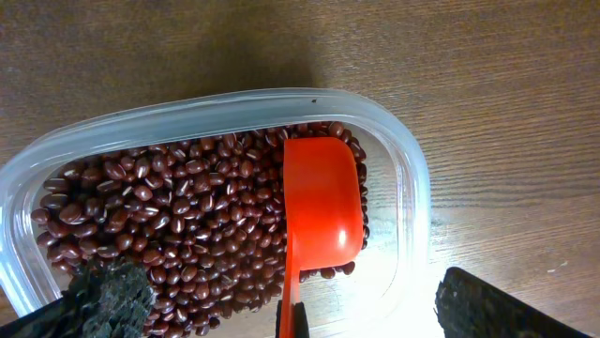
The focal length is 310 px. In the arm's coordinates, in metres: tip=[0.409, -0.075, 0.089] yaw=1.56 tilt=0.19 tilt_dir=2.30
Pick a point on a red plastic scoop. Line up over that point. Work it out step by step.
Red plastic scoop: at (323, 212)
Spot straight below the gripper: (281, 210)
Offset right in the image ≈ 0.014 m
Offset up in the image ≈ 0.009 m
Image right, in the arm's axes = (cos(yaw), sin(yaw)) = (cos(1.56), sin(1.56)) = (0.011, 1.000)
Image up, in the arm's axes = (-sin(yaw), cos(yaw)) = (-1.000, 0.011)
Move = offset right · image right + offset up · image up = 0.014 · (0.011, 1.000) + 0.009 · (-1.000, 0.011) = (-0.009, 0.014) m
Goal = tip + move = (0.409, -0.075) + (-0.009, 0.014) = (0.400, -0.061) m
Distance to move = √((-0.009)² + 0.014²) = 0.017 m
Lined up already (within 0.02 m)? 0.017 < 0.02, so yes
